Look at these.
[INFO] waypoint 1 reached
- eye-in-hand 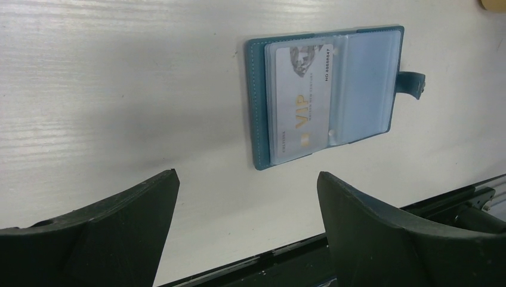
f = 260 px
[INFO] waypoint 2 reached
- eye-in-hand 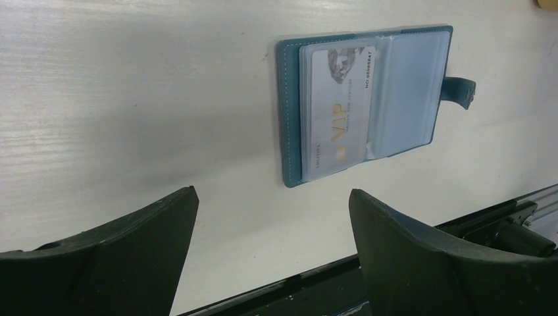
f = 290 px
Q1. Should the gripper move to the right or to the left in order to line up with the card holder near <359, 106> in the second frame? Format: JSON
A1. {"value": "right"}

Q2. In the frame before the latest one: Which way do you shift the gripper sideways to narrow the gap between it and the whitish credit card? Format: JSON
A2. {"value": "right"}

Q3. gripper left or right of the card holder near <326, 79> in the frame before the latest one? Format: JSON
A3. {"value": "left"}

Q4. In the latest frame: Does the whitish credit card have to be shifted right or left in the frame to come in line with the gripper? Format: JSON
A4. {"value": "left"}

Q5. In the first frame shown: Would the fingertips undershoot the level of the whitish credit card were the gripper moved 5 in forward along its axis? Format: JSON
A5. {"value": false}

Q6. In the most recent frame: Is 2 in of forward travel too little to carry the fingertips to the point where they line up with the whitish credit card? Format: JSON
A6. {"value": true}

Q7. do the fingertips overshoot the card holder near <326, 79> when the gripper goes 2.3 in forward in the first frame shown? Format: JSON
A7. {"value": false}

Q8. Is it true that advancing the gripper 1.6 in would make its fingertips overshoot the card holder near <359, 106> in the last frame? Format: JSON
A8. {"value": false}

